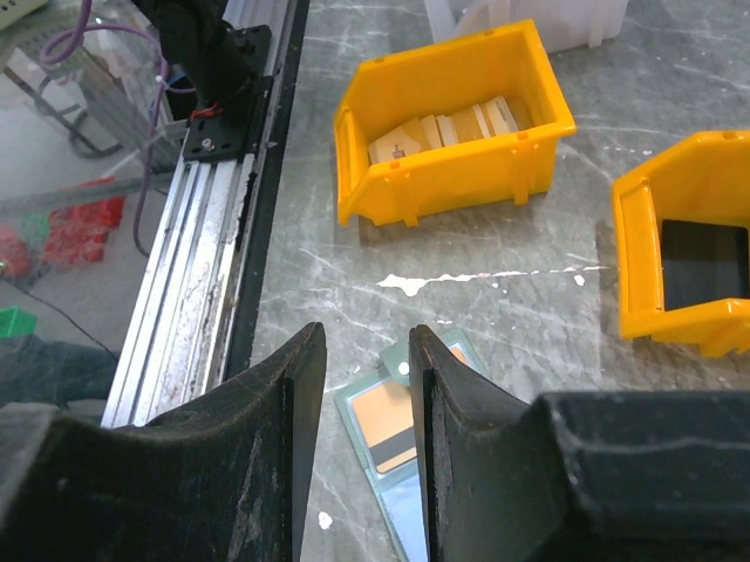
Prompt: Looking at this picture, how long is the organiser at 441,79? Use a full sentence.
Response: The longest side of the organiser at 441,79 is approximately 0.186 m.

Prompt: Measure the width of the organiser at 441,79 from the image. Tell me briefly.
Response: The breadth of the organiser at 441,79 is about 0.130 m.

Prompt: Using depth, how far is the organiser at 441,79 from the white bin at 568,24? Use a full sentence.
Response: In the real scene, the organiser at 441,79 and the white bin at 568,24 are separated by 0.136 m, point to point.

Prompt: Say the depth of the organiser at 441,79. Use a full sentence.
Response: The camera sees the organiser at 441,79 at a depth of 0.384 m.

Prompt: Range to the white bin? Use a full sentence.
Response: The estimated depth of the white bin from the camera is 0.410 m.

